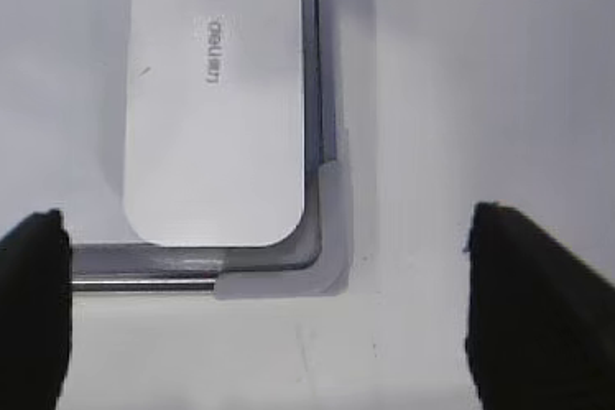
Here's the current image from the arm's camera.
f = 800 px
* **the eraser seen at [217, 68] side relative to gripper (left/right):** Left
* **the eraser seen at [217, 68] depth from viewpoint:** 11.3 inches
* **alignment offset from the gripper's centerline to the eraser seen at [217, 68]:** 0.6 inches to the left, 1.5 inches down
